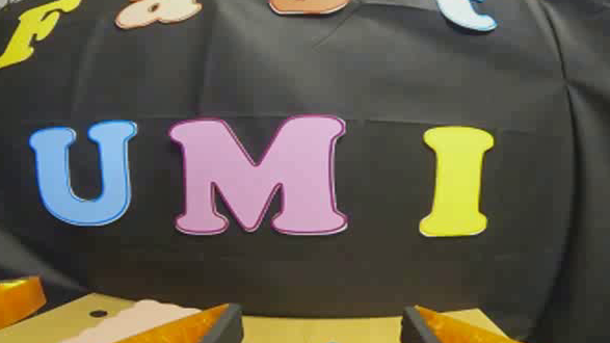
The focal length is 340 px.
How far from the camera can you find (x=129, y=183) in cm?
68.1

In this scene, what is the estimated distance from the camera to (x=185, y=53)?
695 mm

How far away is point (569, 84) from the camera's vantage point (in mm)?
694

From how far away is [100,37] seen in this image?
665mm

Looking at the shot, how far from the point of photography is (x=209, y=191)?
2.244 ft

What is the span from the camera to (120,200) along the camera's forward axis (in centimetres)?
67.6

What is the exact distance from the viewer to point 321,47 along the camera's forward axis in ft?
2.307

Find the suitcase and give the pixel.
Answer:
(128,322)

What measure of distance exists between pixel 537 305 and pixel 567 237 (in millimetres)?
244

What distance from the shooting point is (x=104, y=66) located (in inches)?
26.35

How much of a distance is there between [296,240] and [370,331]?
0.319 meters

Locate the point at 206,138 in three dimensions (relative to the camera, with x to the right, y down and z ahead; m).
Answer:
(-0.212, -0.081, 0.684)

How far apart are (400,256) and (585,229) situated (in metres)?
0.556

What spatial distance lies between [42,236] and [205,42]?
722mm

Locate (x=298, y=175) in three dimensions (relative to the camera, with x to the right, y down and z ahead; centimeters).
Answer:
(-1.3, 0.9, 68.6)
